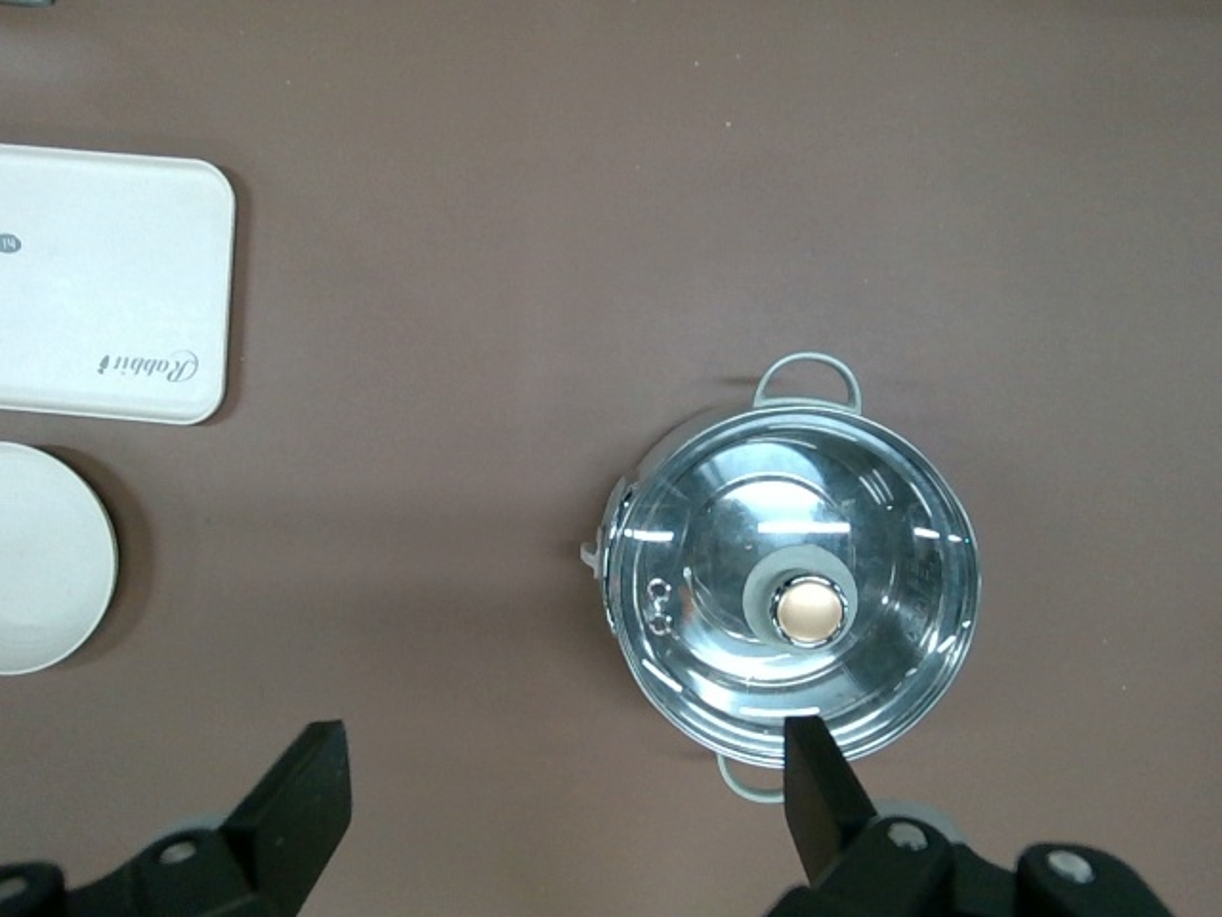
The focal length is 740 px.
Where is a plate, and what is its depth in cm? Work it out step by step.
Pixel: (58, 535)
Endpoints: (59, 463), (59, 661)
Span in the image = 661 - 463 = 198 px
Physical span ~ 17.1 cm
Depth = focal length * physical span / span in the image = 740 * 17.1 / 198 = 63.9 cm
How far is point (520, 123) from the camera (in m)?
0.60
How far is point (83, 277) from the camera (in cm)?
62.2
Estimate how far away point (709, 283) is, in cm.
60.3
